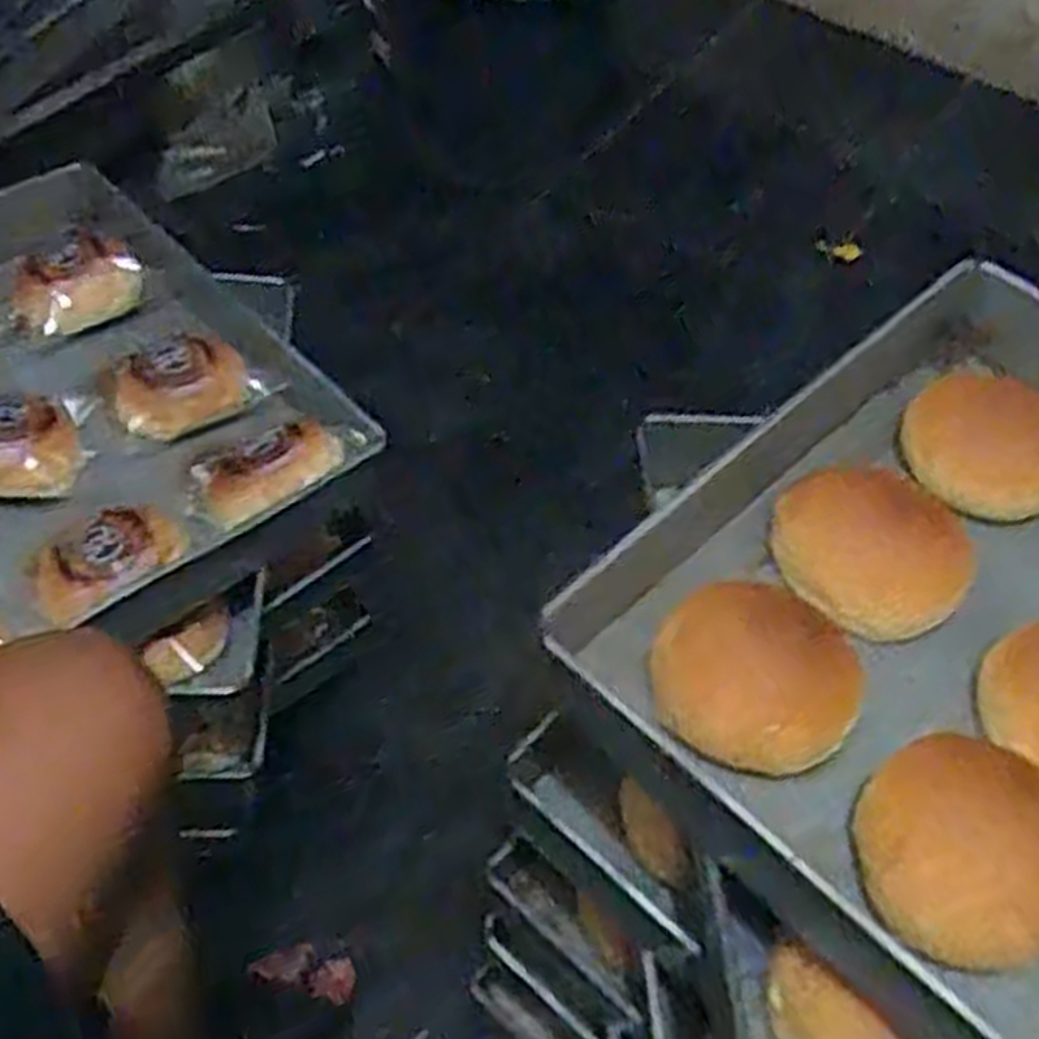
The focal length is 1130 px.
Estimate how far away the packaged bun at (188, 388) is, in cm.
84.7
